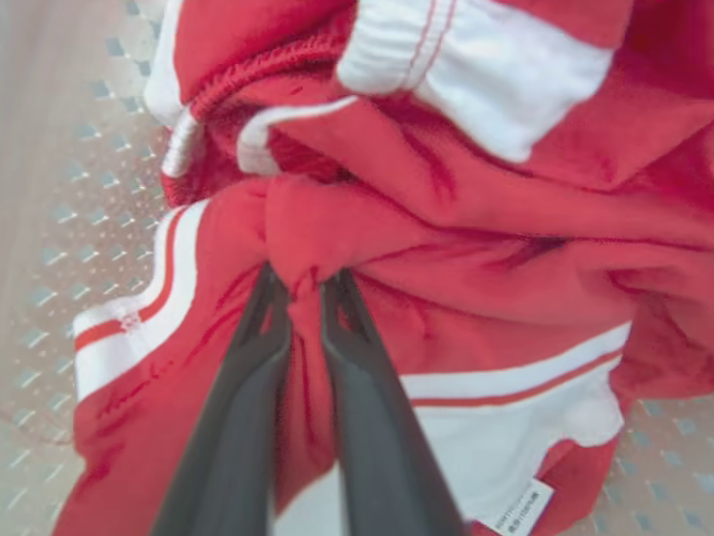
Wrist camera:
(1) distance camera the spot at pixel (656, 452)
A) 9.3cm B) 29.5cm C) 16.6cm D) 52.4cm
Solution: C
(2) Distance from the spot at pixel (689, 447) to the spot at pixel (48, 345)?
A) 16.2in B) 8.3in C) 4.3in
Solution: B
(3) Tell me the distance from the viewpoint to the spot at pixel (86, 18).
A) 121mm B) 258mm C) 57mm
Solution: A
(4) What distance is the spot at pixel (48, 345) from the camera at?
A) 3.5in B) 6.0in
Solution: B
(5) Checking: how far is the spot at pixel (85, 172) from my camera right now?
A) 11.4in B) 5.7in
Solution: B
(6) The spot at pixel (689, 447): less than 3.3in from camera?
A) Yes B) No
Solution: B
